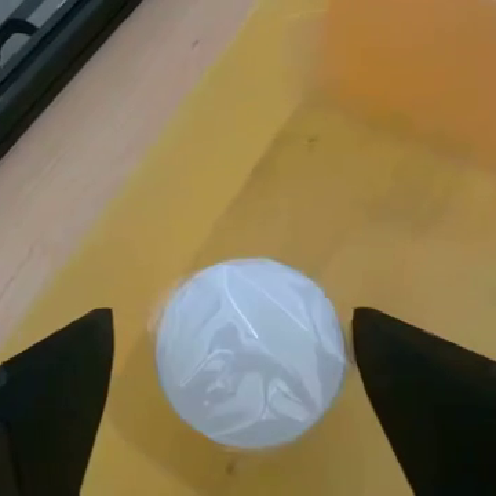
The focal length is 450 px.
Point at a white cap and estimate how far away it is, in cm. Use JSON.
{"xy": [248, 354], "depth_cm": 10.1}
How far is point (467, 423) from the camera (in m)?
0.068
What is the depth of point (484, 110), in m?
0.162
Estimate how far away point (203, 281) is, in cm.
10.8
